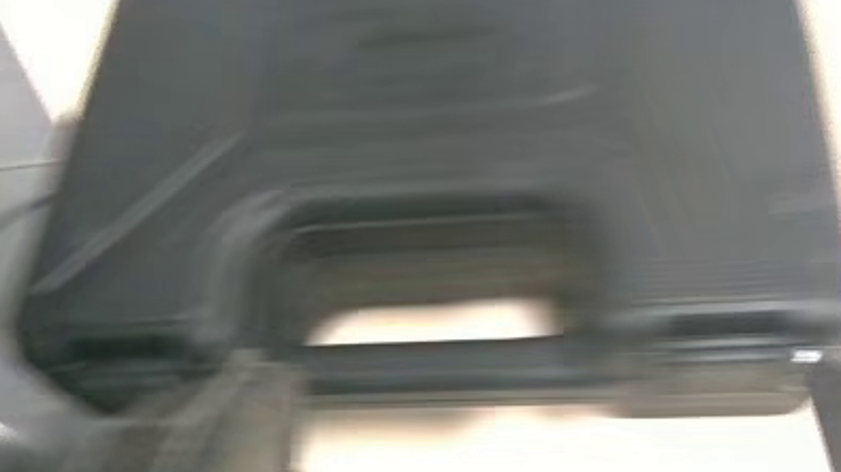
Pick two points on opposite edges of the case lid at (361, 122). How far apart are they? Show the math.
True size ≈ 19.7 cm
Endpoints: (84, 122), (820, 122)
Apparent size = 820 - 84 = 736 px
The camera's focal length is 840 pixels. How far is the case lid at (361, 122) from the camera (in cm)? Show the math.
Depth = focal length · true size / apparent size = 840 · 19.7 / 736 = 22.5 cm
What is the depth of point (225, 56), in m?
0.240
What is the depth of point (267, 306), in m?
0.214
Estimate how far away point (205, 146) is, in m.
0.225
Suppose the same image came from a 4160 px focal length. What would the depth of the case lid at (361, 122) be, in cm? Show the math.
Depth = focal length · true size / apparent size = 4160 · 19.7 / 736 = 111.3 cm
